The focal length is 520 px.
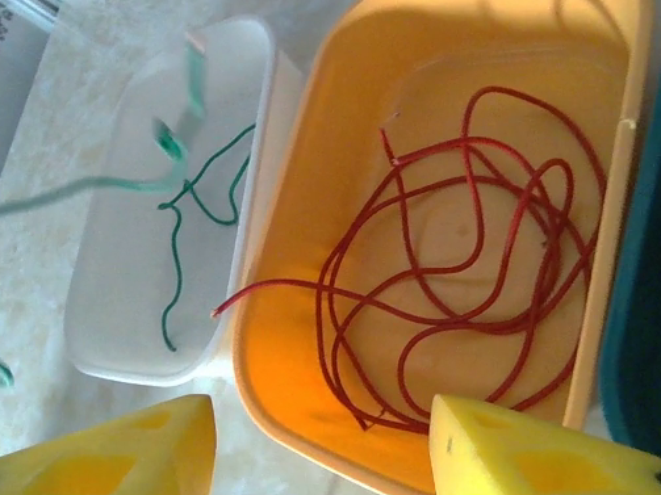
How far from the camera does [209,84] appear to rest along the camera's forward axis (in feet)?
1.34

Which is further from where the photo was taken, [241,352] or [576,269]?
[241,352]

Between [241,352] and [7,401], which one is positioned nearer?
[241,352]

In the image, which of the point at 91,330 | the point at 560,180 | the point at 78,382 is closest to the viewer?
the point at 560,180

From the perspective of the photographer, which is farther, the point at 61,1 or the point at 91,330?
the point at 61,1

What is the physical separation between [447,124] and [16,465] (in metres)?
0.28

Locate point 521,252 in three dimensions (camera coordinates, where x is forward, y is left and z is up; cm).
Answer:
(25.8, -9.4, -0.2)

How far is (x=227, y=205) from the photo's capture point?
0.39 m

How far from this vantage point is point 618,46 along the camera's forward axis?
9.69 inches

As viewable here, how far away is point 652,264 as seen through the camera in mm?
189

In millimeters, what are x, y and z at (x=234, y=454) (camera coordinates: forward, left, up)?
(324, 60, -129)

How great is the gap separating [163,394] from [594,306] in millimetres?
300

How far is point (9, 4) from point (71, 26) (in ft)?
0.45

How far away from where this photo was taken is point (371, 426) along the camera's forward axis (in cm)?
26.4

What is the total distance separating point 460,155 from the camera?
0.957 feet

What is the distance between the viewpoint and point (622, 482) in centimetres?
6.4

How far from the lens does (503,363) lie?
248 millimetres

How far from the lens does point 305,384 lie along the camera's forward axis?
27.8 cm

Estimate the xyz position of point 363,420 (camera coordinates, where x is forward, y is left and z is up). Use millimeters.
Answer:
(266, -17, -88)

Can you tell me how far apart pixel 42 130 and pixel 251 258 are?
1.609 feet

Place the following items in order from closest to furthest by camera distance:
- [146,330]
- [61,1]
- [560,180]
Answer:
[560,180], [146,330], [61,1]

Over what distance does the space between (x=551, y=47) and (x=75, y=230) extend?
0.45 m

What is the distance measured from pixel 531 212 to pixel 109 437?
0.23 m
